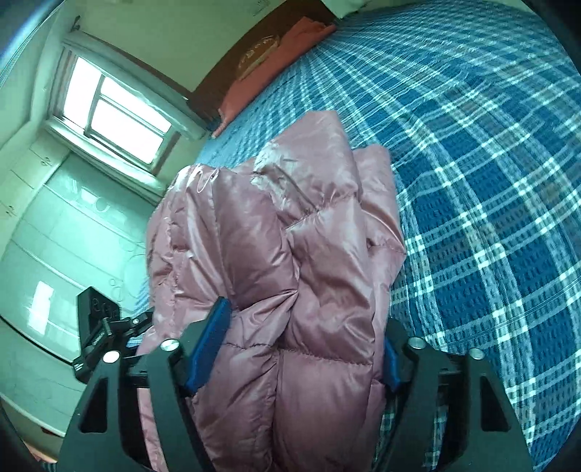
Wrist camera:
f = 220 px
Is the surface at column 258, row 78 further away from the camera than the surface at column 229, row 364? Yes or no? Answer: Yes.
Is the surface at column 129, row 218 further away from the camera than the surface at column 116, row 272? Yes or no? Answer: Yes.
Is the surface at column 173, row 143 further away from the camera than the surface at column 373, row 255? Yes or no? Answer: Yes.
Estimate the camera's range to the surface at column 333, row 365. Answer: Approx. 8.0 centimetres.
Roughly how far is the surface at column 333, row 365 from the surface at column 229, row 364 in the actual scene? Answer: Approx. 4.4 centimetres.
